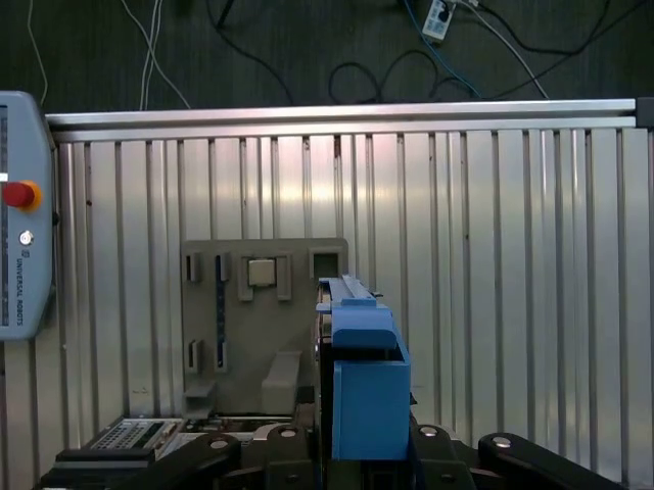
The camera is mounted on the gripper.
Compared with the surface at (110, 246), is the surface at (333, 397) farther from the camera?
Nope.

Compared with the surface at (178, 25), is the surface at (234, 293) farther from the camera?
Nope.

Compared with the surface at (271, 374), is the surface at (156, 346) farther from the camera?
Yep.

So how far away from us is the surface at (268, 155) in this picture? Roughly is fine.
20 in.

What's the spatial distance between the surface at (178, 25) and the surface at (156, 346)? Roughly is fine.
49 in.

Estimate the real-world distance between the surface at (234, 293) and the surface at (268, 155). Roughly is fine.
7 in.

